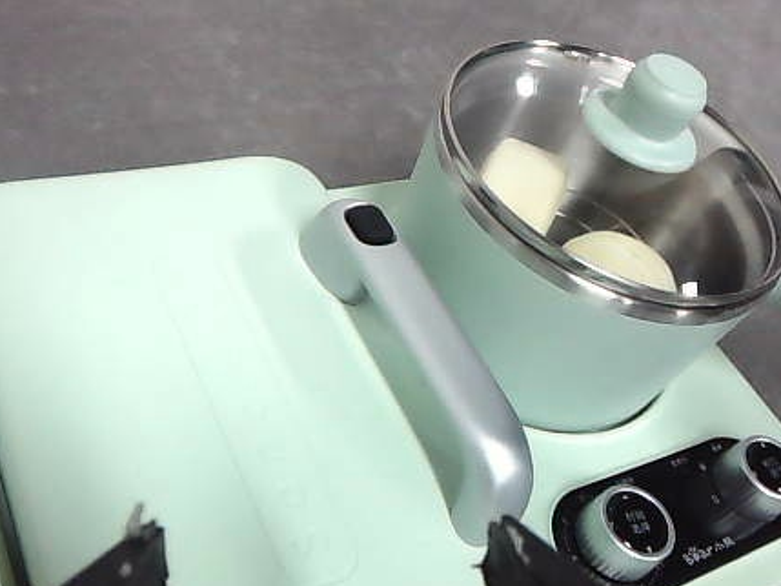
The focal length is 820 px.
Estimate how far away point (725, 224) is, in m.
0.374
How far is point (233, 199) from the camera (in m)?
0.355
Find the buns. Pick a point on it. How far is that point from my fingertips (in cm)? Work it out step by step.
Where the fingertips would meet: pixel (328, 515), depth ≈ 13.3 cm
Buns: pixel (528, 181), depth ≈ 36.0 cm
Ahead = object depth − fingertip depth = 36.0 − 13.3 = 22.7 cm
Right of the fingertips ≈ 8.7 cm
Down from the fingertips ≈ -10.0 cm
Distance = √(ahead² + right² + down²) = √(22.7² + 8.7² + (-10.0)²) = 26.3 cm
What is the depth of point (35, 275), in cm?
30.4
